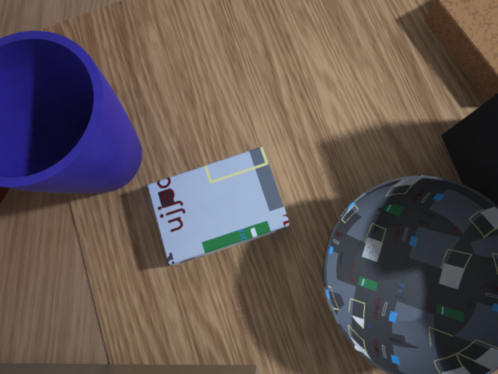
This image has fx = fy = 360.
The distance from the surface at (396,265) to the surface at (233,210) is 11 cm.
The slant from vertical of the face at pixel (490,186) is 0°.
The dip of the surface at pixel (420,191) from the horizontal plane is 68°.
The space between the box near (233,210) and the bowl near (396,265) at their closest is 3 cm.
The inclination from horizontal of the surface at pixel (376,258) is 0°.
